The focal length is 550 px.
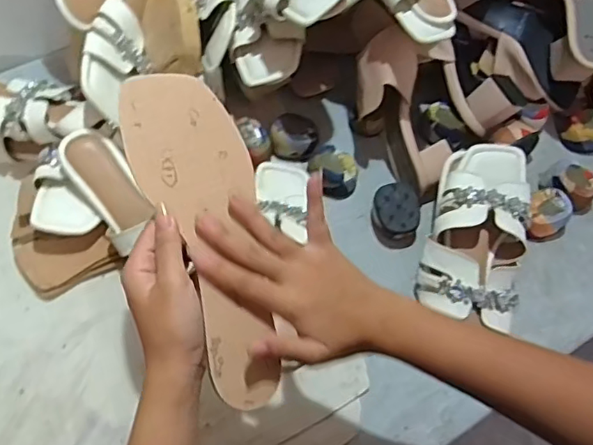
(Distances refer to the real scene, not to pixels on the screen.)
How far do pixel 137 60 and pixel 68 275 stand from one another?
25.0cm

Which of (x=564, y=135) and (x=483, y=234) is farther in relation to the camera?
(x=564, y=135)

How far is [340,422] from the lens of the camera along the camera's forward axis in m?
0.55

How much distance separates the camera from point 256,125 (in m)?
0.67

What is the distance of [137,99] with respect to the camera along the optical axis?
1.287 ft

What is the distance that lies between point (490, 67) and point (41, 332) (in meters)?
0.63

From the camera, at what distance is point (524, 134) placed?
0.68 m

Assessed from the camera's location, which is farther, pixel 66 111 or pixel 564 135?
pixel 564 135

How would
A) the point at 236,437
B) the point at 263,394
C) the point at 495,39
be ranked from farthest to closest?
the point at 495,39, the point at 236,437, the point at 263,394

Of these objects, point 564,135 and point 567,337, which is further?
point 564,135

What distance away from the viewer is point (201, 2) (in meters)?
0.61

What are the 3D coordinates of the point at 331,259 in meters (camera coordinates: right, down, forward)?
(0.025, 0.027, 0.406)

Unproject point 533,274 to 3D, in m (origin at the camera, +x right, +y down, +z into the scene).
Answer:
(0.273, 0.060, 0.645)

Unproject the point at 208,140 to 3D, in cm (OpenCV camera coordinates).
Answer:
(-6.5, -6.0, 40.5)

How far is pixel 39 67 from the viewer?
2.441ft

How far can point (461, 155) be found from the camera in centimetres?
63.4

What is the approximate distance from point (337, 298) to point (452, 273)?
0.811ft

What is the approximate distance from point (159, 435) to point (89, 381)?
258 millimetres

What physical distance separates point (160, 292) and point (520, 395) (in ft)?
0.81

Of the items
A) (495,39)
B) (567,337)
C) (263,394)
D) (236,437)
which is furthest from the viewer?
(495,39)

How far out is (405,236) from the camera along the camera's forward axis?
0.65m

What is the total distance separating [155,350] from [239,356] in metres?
0.06

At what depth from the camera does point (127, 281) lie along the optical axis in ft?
1.20
